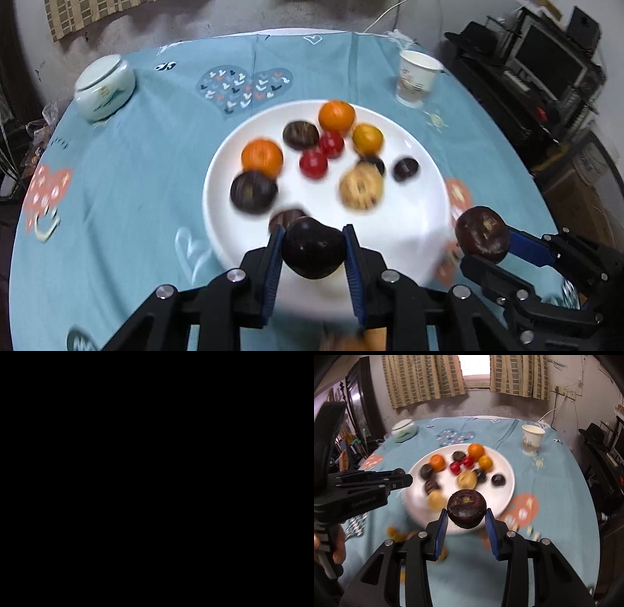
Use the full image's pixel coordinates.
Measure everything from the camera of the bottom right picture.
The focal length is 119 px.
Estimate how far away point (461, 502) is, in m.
0.12
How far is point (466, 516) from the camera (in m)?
0.11
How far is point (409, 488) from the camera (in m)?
0.26
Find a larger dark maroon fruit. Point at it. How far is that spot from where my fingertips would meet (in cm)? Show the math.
Where the fingertips would meet: pixel (468, 514), depth ≈ 12.9 cm
Larger dark maroon fruit: pixel (466, 511), depth ≈ 11.0 cm
Ahead = object depth - fingertip depth = 11.0 - 12.9 = -1.9 cm
Right of the fingertips ≈ -0.2 cm
Down from the fingertips ≈ -0.9 cm
Straight-line distance = sqrt(ahead^2 + right^2 + down^2) = sqrt((-1.9)^2 + (-0.2)^2 + (-0.9)^2) = 2.1 cm
